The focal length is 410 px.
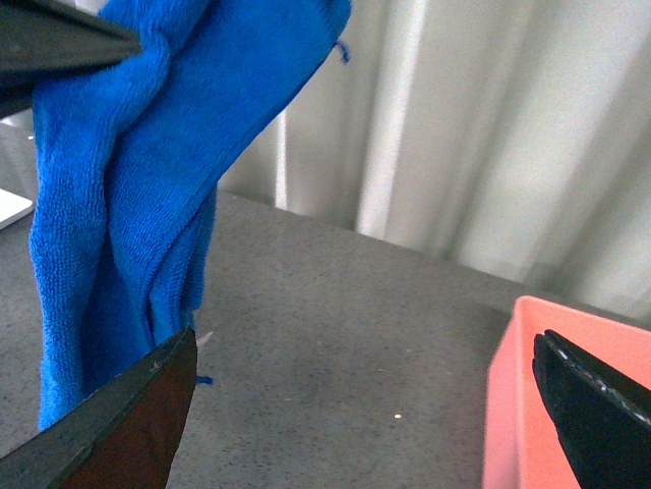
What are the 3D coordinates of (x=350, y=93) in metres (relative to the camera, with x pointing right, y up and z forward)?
(0.032, 0.204, 0.528)

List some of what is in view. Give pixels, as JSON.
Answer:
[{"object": "towel", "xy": [123, 183]}, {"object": "bin", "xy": [521, 413]}]

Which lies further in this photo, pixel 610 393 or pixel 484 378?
pixel 484 378

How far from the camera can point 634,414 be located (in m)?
0.07

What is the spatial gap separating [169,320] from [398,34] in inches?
16.18

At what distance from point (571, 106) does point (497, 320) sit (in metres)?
0.26

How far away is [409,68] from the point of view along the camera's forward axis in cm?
43.6

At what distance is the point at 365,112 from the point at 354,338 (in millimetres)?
297

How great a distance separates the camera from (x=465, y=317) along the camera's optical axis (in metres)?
0.51

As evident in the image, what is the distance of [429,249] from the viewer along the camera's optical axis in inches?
24.44

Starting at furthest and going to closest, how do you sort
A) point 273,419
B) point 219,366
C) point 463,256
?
point 463,256 > point 219,366 > point 273,419

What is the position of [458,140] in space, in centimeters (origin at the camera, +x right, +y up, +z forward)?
(16.5, 13.6, 50.3)

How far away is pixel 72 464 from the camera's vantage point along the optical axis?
0.06m

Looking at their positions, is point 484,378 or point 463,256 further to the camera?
point 463,256

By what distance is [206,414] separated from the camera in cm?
38.2

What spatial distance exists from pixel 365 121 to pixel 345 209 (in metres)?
0.15

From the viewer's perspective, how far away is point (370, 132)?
1.768 feet

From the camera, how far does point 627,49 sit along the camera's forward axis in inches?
14.53
